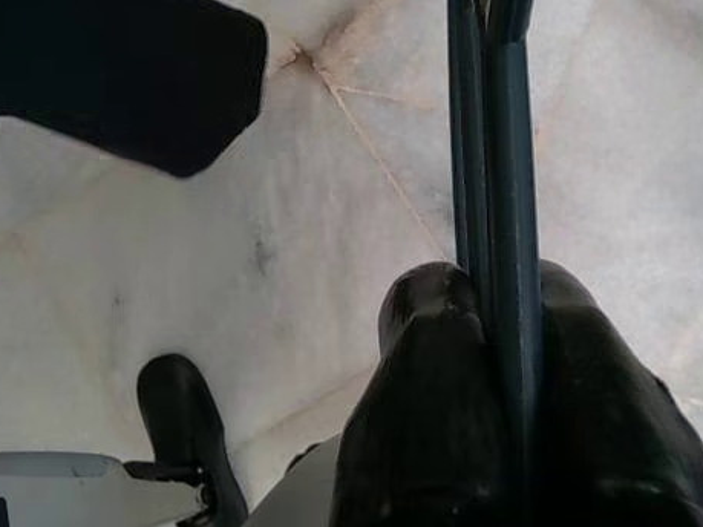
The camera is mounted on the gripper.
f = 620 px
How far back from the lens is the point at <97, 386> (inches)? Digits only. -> 26.3
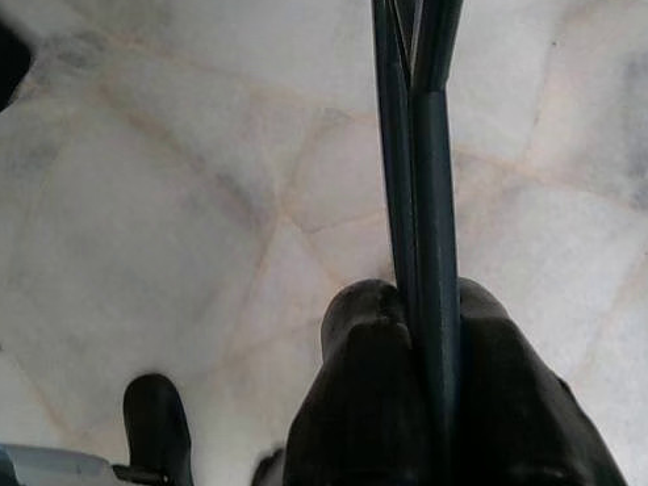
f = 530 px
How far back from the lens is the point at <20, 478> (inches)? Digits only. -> 12.6
